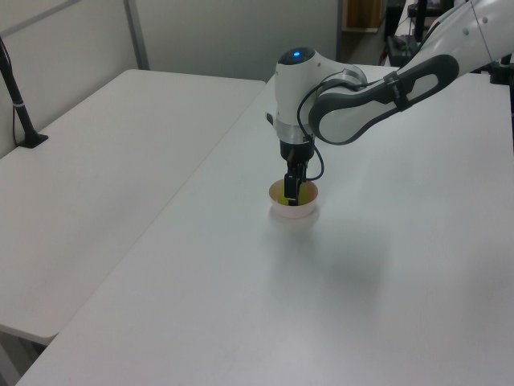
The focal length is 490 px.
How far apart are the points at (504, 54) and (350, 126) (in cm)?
26.7
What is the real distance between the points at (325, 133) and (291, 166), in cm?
19.3
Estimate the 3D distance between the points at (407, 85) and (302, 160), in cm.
29.5
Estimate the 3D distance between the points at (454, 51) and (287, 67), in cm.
28.2
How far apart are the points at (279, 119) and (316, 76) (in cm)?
11.9
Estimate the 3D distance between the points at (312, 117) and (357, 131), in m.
0.082
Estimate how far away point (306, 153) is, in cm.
102.0
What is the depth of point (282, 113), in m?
0.962
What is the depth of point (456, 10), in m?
0.795
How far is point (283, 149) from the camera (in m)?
1.026
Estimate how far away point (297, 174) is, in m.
1.051
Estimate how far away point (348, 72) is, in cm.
90.2
